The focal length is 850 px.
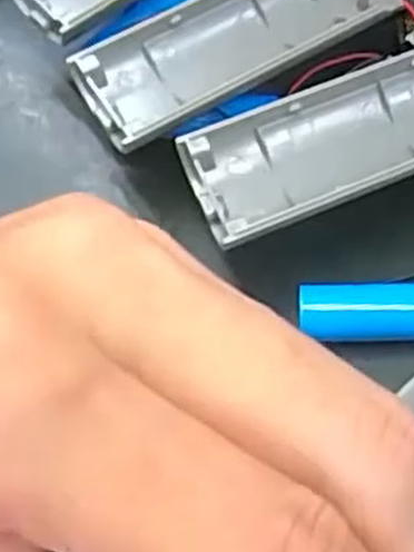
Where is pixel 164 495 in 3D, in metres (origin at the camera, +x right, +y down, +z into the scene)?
(-0.004, 0.024, 0.096)

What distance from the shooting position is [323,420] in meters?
0.106

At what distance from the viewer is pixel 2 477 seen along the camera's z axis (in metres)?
0.095

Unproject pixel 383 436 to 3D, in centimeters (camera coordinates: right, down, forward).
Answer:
(2.3, 2.0, 10.7)

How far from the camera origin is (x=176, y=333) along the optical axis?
108 millimetres

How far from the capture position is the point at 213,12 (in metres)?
0.241

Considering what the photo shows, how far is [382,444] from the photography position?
0.352 ft

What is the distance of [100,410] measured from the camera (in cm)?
9.6

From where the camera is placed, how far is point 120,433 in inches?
3.80

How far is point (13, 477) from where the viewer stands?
0.095 meters

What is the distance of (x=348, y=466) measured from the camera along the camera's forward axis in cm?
10.6

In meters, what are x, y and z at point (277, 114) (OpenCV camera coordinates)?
(0.019, -0.042, 0.220)

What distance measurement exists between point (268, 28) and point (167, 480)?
175 millimetres
